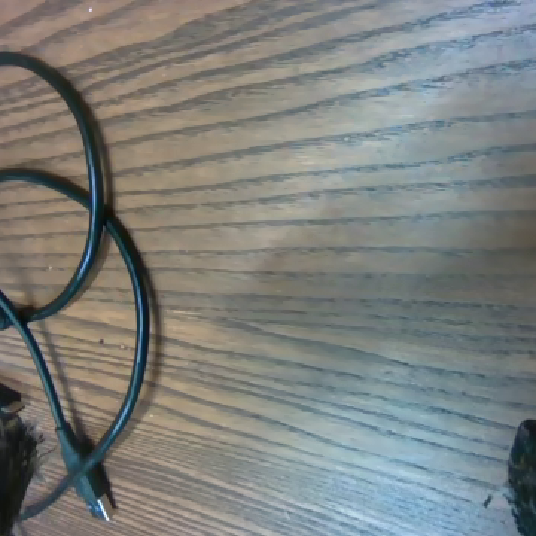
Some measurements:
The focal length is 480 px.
Q: fingertip offset to the plug @ <93, 486> in gripper frame? Use a full sentence.
The gripper-frame move from the fingertips to the plug @ <93, 486> is 3.3 inches to the left, 4.4 inches down and 3.3 inches forward.
